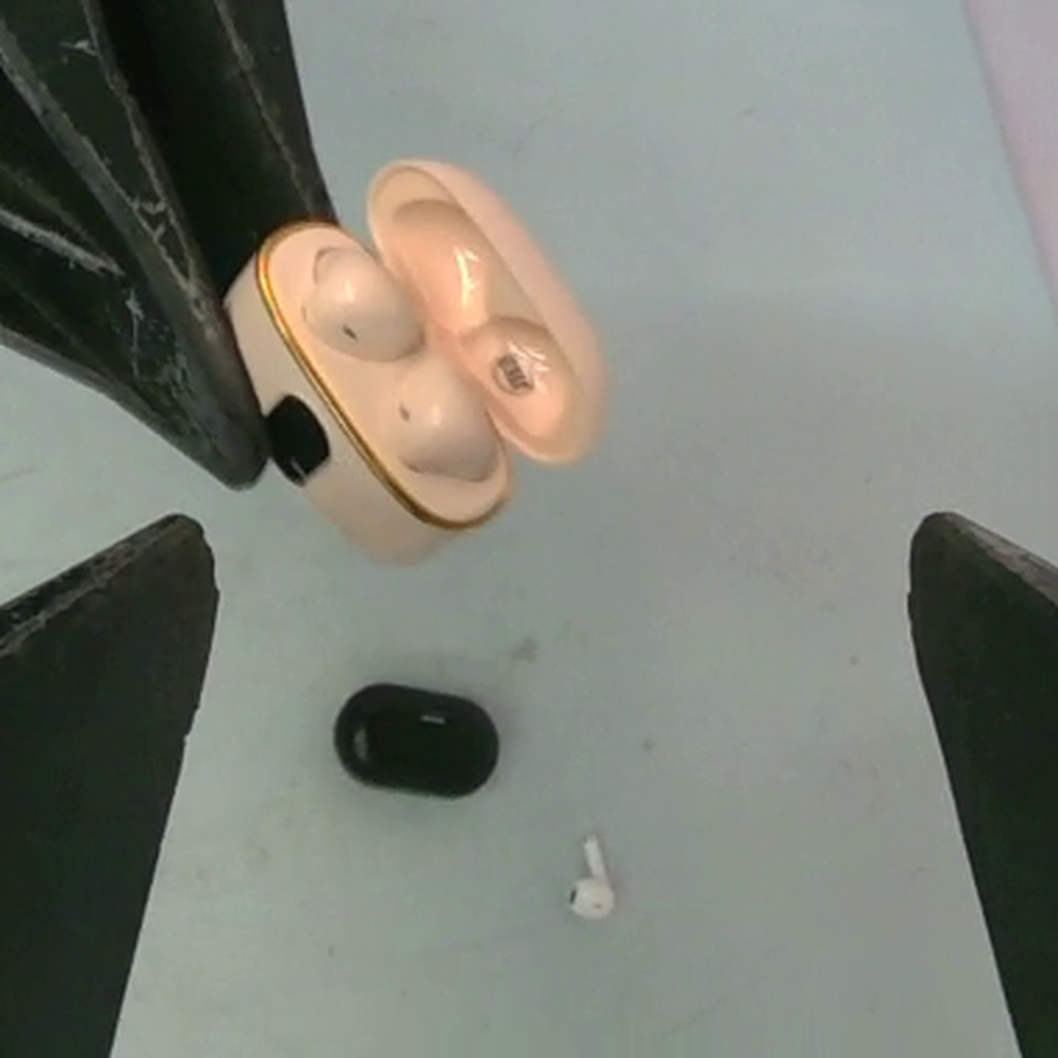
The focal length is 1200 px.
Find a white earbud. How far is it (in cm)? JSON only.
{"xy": [588, 886], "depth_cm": 48.9}
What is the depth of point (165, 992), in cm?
40.0
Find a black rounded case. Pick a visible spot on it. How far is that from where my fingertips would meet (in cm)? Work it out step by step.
Where the fingertips would meet: pixel (555, 536), depth ≈ 14.9 cm
Black rounded case: pixel (419, 739), depth ≈ 45.5 cm
Ahead = object depth − fingertip depth = 45.5 − 14.9 = 30.6 cm
Right of the fingertips ≈ -5.3 cm
Down from the fingertips ≈ 11.4 cm
Straight-line distance = √(ahead² + right² + down²) = √(30.6² + (-5.3)² + 11.4²) = 33.1 cm
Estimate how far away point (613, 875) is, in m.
0.50
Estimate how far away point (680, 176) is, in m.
0.66
